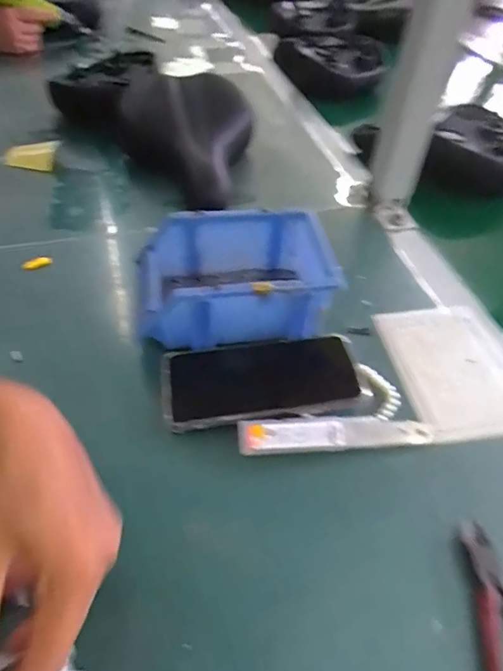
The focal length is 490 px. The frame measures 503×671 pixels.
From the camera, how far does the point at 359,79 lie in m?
0.947

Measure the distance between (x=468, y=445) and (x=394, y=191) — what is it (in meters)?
0.348

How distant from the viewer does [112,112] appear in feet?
2.518

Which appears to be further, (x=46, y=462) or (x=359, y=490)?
(x=359, y=490)

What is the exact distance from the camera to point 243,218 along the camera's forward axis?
481 mm

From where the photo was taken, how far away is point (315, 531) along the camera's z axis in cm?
36.0

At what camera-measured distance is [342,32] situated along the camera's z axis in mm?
1209

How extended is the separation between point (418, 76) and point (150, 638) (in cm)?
57.3

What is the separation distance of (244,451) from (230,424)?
0.083ft

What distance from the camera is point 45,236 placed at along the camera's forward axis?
571mm

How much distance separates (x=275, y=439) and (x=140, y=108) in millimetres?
635

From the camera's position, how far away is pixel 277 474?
14.95 inches

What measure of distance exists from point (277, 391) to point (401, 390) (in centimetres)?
11.1

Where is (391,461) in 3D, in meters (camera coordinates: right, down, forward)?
(0.111, 0.100, 0.387)

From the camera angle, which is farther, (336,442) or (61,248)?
(61,248)

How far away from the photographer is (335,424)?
0.383m

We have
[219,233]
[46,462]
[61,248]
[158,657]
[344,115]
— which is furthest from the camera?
[344,115]

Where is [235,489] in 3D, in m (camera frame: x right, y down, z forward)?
(-0.012, 0.118, 0.374)

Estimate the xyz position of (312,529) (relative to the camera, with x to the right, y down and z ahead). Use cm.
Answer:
(4.6, 14.5, 36.1)

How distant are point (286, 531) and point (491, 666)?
5.77 inches

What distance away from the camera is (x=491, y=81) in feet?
6.028

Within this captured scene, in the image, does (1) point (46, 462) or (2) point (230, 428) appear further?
(2) point (230, 428)

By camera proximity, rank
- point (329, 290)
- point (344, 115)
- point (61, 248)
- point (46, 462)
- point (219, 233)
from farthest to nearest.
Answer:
point (344, 115), point (61, 248), point (219, 233), point (329, 290), point (46, 462)
